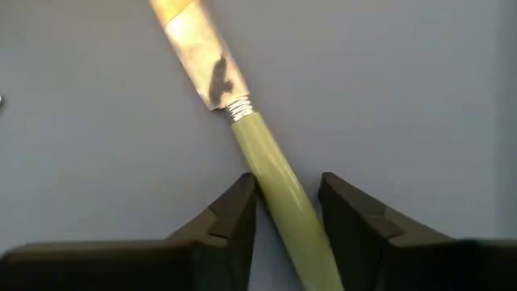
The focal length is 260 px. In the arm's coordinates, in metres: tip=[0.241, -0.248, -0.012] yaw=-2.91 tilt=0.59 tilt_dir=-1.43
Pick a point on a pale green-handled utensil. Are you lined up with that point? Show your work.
Pale green-handled utensil: pixel (183, 17)
Going straight down, the gripper lands at: (282, 188)
Gap right in the picture ~ -0.040 m
Gap up in the picture ~ 0.065 m
Picture right, in the arm's axes = (cos(yaw), sin(yaw)) = (cos(-2.91), sin(-2.91)) = (-0.973, -0.230)
Picture up, in the arm's axes = (-sin(yaw), cos(yaw)) = (0.230, -0.973)
Move = gap right * picture right + gap up * picture up = -0.040 * (-0.973, -0.230) + 0.065 * (0.230, -0.973) = (0.054, -0.054) m
New position = tip + move = (0.241, -0.248) + (0.054, -0.054) = (0.295, -0.302) m
Length of the move = sqrt(0.054**2 + (-0.054)**2) = 0.076 m
Lined up (within 0.02 m)? 0.076 >= 0.02, so no
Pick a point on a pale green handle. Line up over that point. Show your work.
Pale green handle: pixel (296, 221)
Going straight down, the gripper lands at: (282, 188)
Gap right in the picture ~ 0.003 m
Gap up in the picture ~ -0.012 m
Picture right, in the arm's axes = (cos(yaw), sin(yaw)) = (cos(-2.91), sin(-2.91)) = (-0.973, -0.230)
Picture up, in the arm's axes = (-sin(yaw), cos(yaw)) = (0.230, -0.973)
Move = gap right * picture right + gap up * picture up = 0.003 * (-0.973, -0.230) + (-0.012) * (0.230, -0.973) = (-0.006, 0.011) m
New position = tip + move = (0.241, -0.248) + (-0.006, 0.011) = (0.235, -0.237) m
Length of the move = sqrt((-0.006)**2 + 0.011**2) = 0.013 m
Lined up before moving (within 0.02 m)? 0.013 < 0.02, so yes
